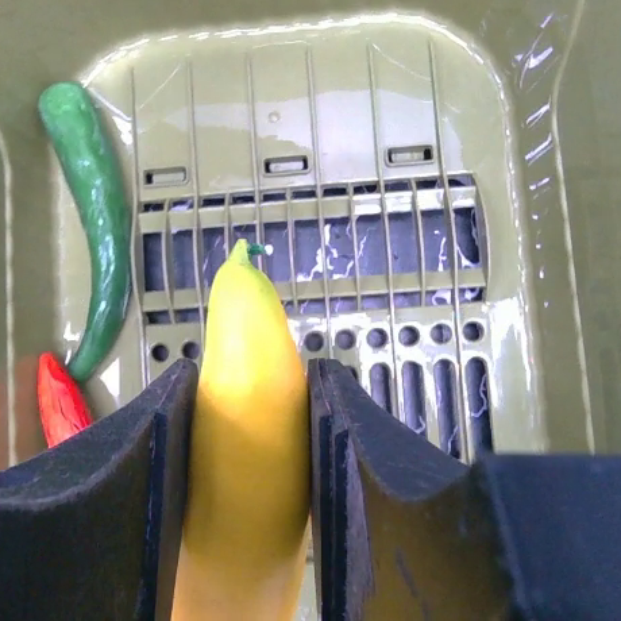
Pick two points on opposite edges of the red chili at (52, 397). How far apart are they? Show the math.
True size ≈ 1.9 cm
Endpoints: (38, 404), (78, 387)
Size in pixels = √((78 - 38)² + (404 - 387)²) = 43 px
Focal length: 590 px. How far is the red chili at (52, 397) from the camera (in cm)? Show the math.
Depth = focal length × true size / size in pixels = 590 × 1.9 / 43 = 26.1 cm
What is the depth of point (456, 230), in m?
0.29
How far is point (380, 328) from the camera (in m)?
0.29
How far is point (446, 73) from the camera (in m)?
0.30
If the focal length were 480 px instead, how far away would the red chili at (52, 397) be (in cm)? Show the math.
Depth = focal length × true size / size in pixels = 480 × 1.9 / 43 = 21.2 cm
